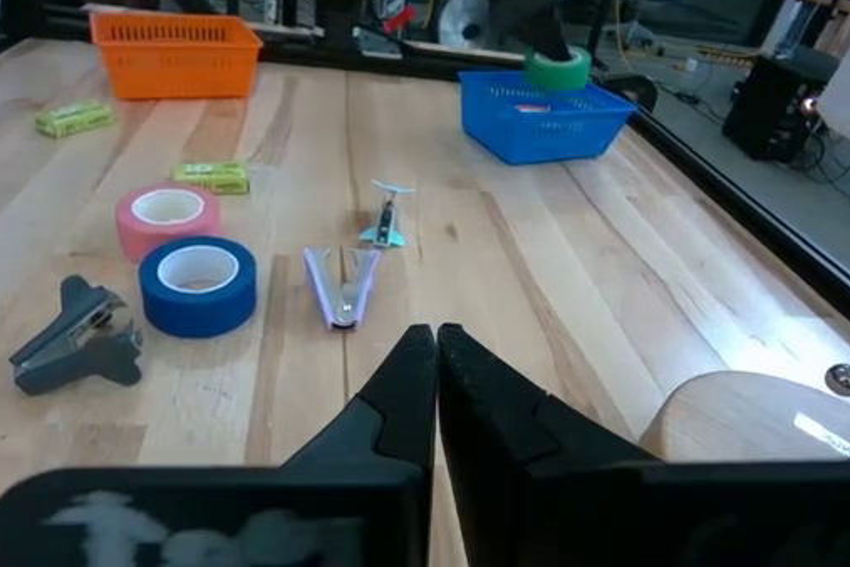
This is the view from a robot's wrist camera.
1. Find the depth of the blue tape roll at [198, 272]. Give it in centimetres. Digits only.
29.7
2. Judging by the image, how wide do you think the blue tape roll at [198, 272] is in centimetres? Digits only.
5.6
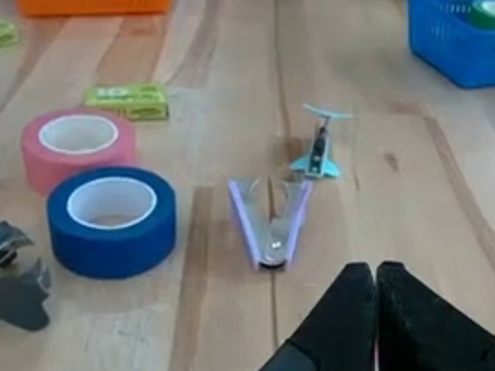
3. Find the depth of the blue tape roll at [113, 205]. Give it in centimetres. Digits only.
29.7
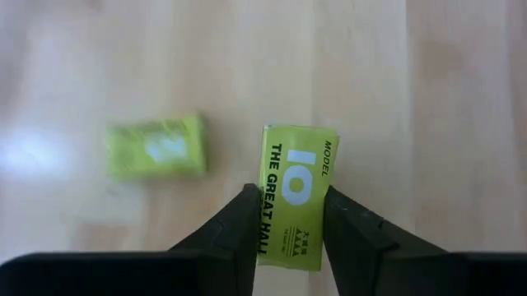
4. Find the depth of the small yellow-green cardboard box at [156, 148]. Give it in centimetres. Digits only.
13.1
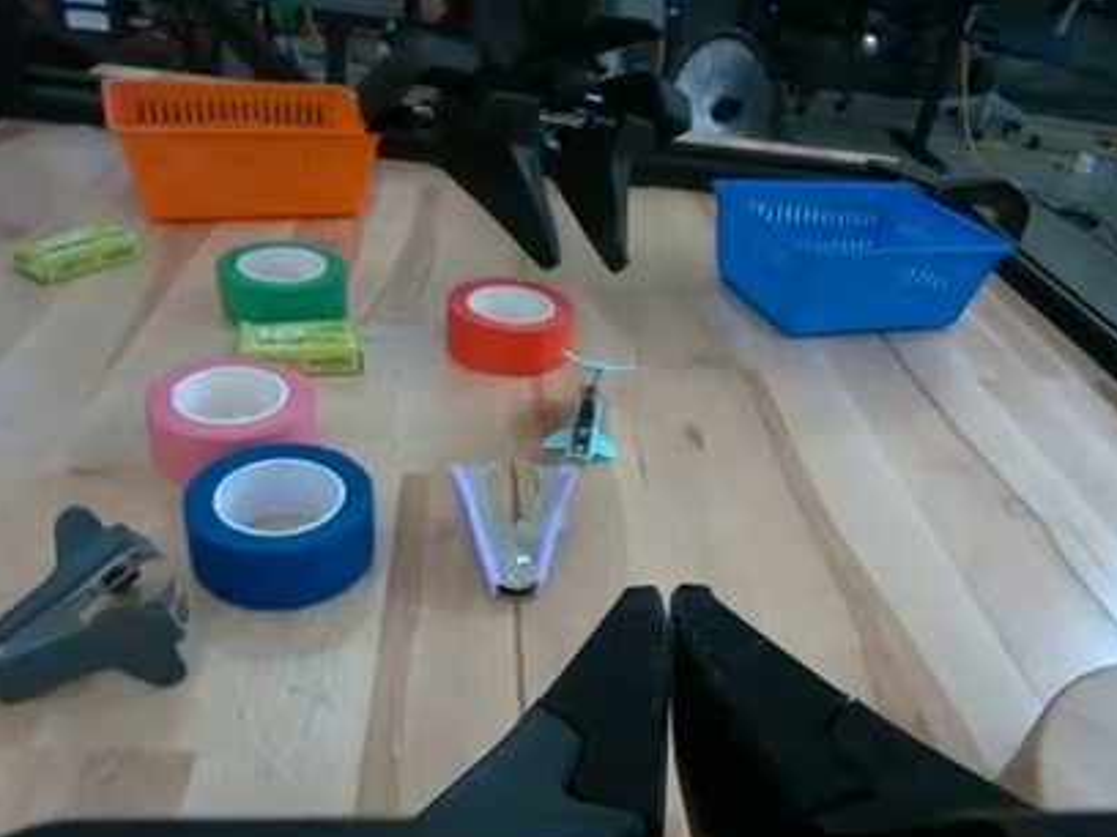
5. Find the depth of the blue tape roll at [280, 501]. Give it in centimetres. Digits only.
30.0
